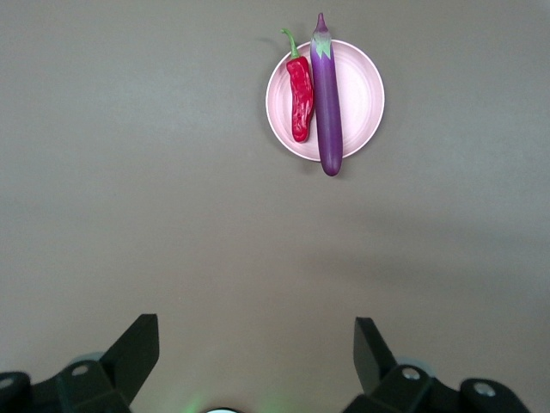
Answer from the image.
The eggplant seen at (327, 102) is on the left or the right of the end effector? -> The answer is right.
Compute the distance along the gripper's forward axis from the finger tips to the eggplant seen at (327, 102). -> Still 0.381 m.
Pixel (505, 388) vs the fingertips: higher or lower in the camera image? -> In the camera image, pixel (505, 388) appears lower than the fingertips.
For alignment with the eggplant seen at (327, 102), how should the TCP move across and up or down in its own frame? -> The gripper should go 0.089 m to the right and 0.199 m up.
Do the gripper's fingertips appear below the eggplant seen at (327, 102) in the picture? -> Yes.
